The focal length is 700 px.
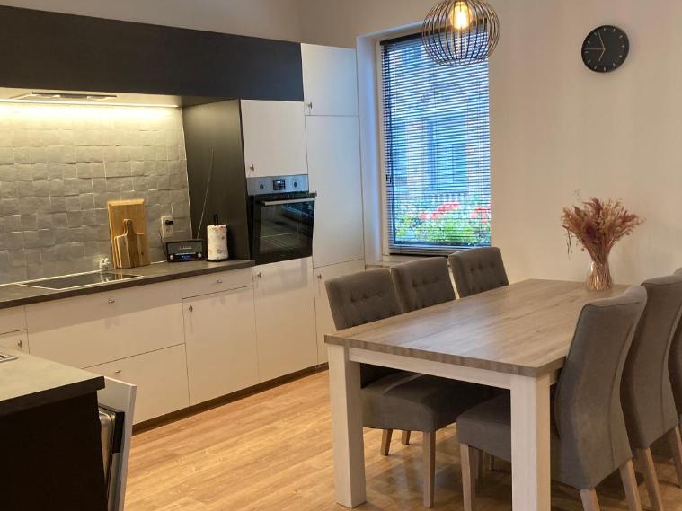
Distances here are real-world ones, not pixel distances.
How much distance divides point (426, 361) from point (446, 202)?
2.55 m

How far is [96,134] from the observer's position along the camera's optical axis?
4282 millimetres

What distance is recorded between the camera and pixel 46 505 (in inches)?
64.6

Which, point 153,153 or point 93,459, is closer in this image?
point 93,459

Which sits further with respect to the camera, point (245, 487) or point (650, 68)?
point (650, 68)

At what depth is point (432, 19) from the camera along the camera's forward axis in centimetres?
351

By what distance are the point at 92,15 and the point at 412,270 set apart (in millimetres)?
2515

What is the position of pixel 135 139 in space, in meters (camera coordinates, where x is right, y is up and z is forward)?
(-1.33, 0.75, 4.47)

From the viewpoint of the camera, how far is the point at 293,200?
15.2ft

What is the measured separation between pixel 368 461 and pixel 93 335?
5.19ft

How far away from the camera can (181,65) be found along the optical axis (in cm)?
415

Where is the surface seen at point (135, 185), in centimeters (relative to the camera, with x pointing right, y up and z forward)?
(-133, 45, 448)

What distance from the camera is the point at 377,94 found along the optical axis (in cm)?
528

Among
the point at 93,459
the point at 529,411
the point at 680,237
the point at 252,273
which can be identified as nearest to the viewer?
the point at 93,459

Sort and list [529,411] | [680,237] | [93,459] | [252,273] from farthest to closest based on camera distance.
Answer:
[252,273]
[680,237]
[529,411]
[93,459]

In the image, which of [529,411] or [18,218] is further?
[18,218]

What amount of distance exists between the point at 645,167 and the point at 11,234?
140 inches

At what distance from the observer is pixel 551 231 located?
430 centimetres

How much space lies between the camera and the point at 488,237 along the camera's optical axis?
15.7 feet

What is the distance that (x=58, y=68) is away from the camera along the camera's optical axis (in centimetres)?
361

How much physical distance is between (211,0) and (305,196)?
1541 millimetres

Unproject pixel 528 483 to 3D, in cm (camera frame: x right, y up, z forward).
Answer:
(63, -77, 239)

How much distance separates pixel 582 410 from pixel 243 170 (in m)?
2.70
